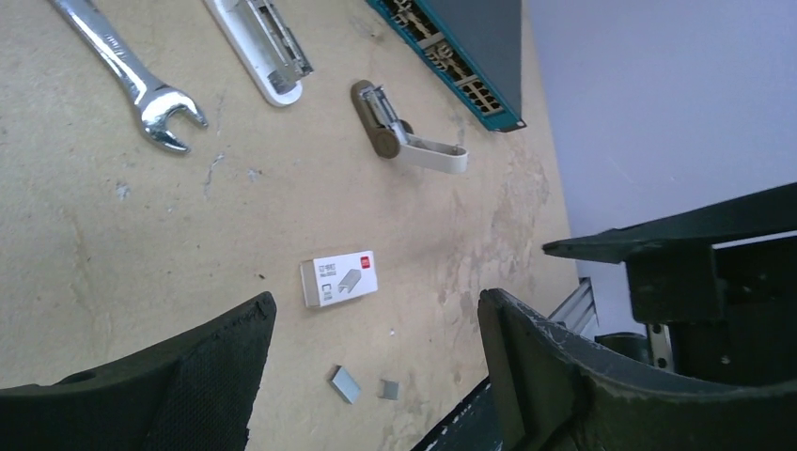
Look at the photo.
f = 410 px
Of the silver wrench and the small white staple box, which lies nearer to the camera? the silver wrench
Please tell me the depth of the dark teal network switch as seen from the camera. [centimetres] 40.0 cm
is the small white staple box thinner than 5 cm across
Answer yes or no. yes
